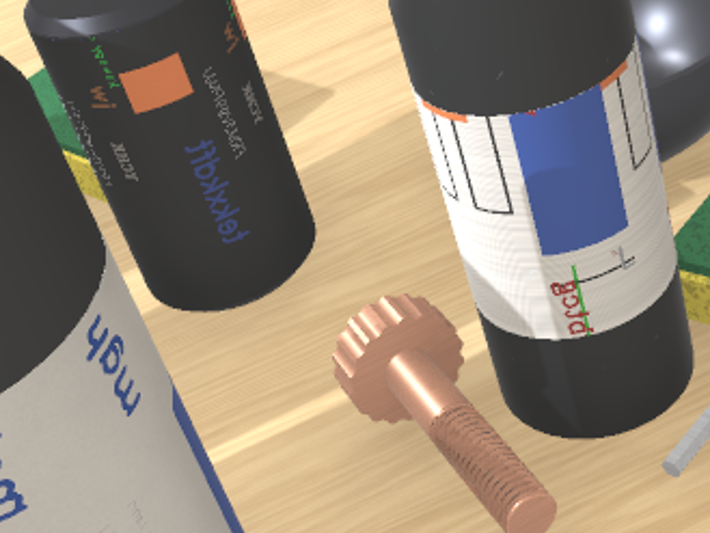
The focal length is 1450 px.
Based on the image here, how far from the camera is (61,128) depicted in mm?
595

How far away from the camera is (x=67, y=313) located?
0.886ft

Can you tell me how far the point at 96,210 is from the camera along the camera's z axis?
594mm

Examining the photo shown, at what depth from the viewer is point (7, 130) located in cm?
25.6

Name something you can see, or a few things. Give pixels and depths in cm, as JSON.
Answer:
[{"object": "bolt", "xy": [408, 374], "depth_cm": 42.4}, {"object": "can", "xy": [173, 117], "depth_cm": 46.5}]

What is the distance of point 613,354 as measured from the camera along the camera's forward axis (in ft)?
1.317
